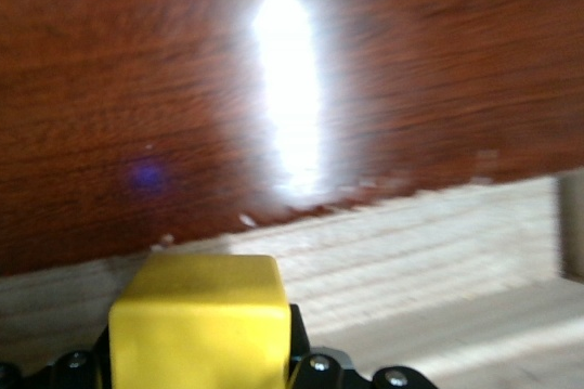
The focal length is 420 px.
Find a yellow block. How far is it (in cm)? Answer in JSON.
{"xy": [199, 323], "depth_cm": 11.5}
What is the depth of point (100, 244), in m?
0.104
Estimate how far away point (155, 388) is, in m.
0.115
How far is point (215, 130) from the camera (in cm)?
10.7
